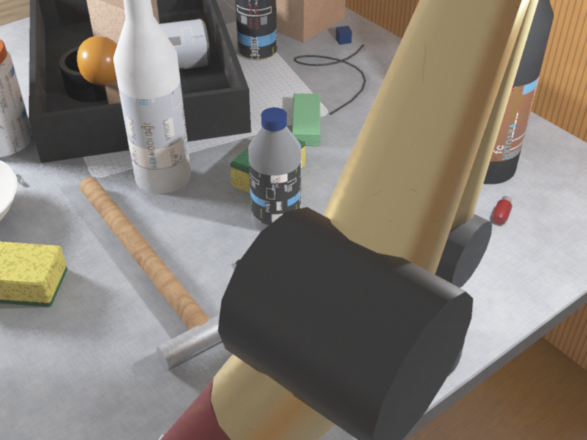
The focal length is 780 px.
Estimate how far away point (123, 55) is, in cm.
91.2
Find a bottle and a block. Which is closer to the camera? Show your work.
Bottle: pixel (274, 169), depth ≈ 90.9 cm
Block: pixel (343, 35), depth ≈ 131.5 cm
Depths: 90.9 < 131.5
Closer to the camera: bottle
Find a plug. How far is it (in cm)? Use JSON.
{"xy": [502, 210], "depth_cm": 98.2}
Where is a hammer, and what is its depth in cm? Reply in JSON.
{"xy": [161, 279], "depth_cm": 89.0}
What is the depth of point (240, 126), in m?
1.127
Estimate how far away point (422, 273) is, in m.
0.299
